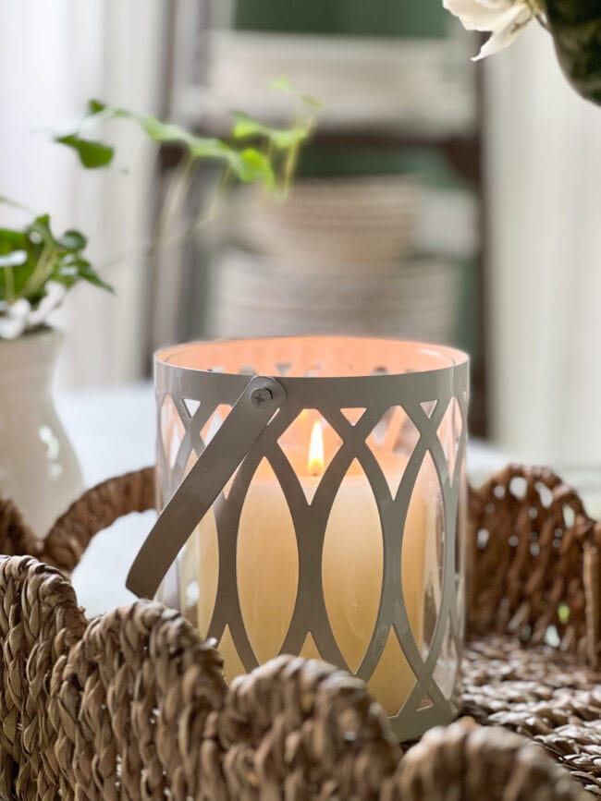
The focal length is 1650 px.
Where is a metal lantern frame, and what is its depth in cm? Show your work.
Position in the image: (311, 517)
Edge pixels: (189, 345), (455, 714)
Span in pixels = sqrt((455 - 189)^2 + (714 - 345)^2) = 455 px
Actual span: about 20.4 cm
Distance = focal length * actual span / span in pixels = 1650 * 20.4 / 455 = 74.0 cm
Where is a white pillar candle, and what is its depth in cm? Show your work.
Position in the image: (337, 571)
Edge pixels: (196, 535), (423, 599)
Span in pixels = sqrt((423 - 196)^2 + (599 - 535)^2) = 236 px
Actual span: about 10.8 cm
Distance = focal length * actual span / span in pixels = 1650 * 10.8 / 236 = 75.5 cm
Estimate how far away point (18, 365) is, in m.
0.906
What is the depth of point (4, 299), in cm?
91.3
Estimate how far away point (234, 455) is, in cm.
72.7
